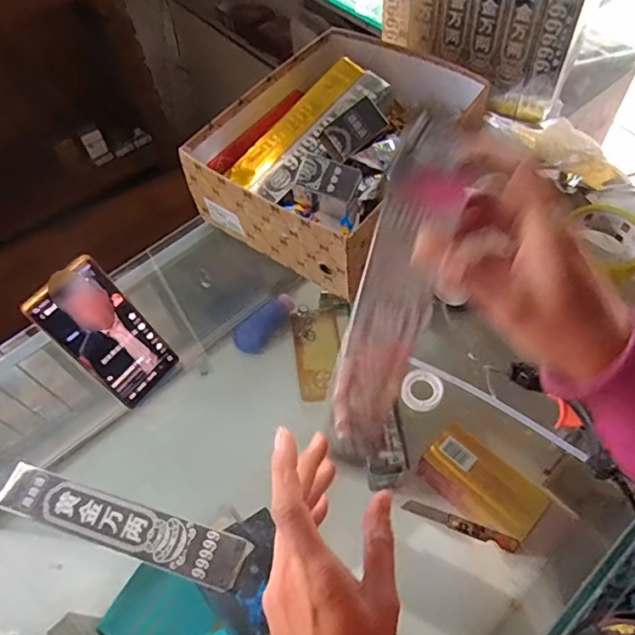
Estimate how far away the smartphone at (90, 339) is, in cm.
50.4
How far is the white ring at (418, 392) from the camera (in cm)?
52.8
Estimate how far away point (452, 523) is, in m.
0.459
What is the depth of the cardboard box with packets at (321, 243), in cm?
63.1
